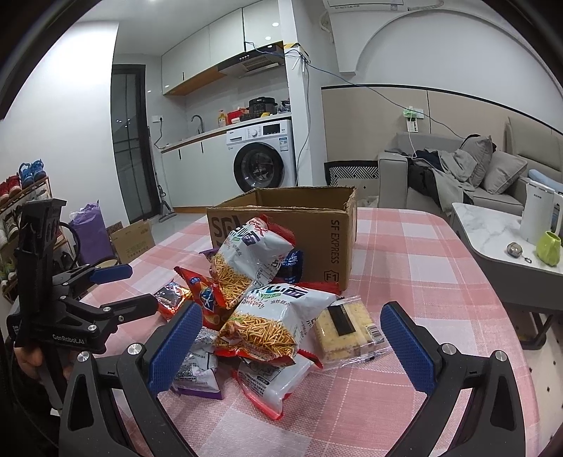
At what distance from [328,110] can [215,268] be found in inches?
103.36

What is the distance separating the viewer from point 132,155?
2.150 metres

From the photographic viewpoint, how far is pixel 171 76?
204.9 centimetres

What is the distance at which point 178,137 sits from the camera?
262.0cm

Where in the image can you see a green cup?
(549,248)

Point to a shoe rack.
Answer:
(21, 196)

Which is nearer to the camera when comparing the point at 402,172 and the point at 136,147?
the point at 402,172

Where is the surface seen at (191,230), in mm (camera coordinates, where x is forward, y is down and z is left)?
(567, -35, 283)

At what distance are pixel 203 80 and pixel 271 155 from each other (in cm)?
179.8

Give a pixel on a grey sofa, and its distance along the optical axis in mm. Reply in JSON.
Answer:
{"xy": [393, 180], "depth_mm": 1308}

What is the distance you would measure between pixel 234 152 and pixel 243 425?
2.169 meters

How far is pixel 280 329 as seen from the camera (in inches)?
5.91

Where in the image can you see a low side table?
(493, 231)

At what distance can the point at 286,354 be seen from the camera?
0.461ft

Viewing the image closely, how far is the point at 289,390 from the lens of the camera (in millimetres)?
149

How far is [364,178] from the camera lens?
206.5 centimetres

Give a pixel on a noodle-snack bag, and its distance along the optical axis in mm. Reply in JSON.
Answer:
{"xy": [274, 316], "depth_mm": 159}

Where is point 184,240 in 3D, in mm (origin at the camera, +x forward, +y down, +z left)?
(510, -8, 274)

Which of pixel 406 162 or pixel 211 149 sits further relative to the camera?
pixel 211 149

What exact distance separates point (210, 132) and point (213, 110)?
0.759 m

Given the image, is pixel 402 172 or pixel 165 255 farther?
pixel 402 172

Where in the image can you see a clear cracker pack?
(347, 330)

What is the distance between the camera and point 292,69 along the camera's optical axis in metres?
1.582
